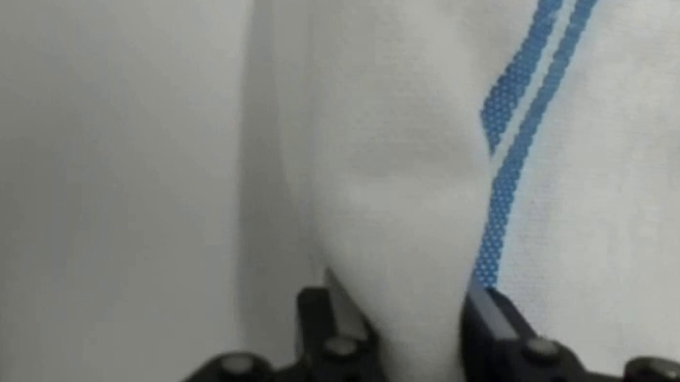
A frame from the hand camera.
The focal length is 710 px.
Input: how far pixel (13, 105) from pixel (457, 147)
Use cm. Reply in plain English.
Output: Roughly 10.0 cm in a straight line.
Input: From this vantage point, how far off is the towel at pixel (411, 101)? Use cm. Reply in plain English.
Output: Close to 14.8 cm.
Input: how far away is pixel (457, 147) from the camera in this shot
Use cm. Reply in plain English.
Output: About 15.2 cm.
Input: depth of pixel (84, 376)
Use cm. Reply in plain English.
Output: Roughly 16.7 cm from the viewpoint.
Input: Could you tell me how far apart pixel (150, 316) and pixel (285, 304) really are? Use cm. Reply in plain English.
Output: About 3.6 cm apart.
Input: Say which is more distant from the camera: pixel (408, 353) or pixel (285, 304). Reply in plain English.
Output: It would be pixel (285, 304).
Input: Pixel (150, 316) — depth? Use cm. Reply in plain English.
Output: I'd estimate 17.3 cm.
Input: the depth at pixel (233, 229)? Use cm. Reply in plain English.
Output: That's 18.1 cm.
